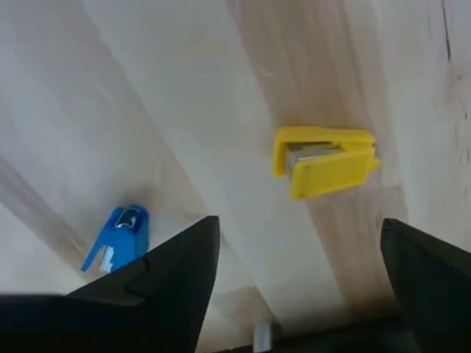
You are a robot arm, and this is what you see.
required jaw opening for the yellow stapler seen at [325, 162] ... 2.5 cm
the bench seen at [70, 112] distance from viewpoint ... 12.1 cm
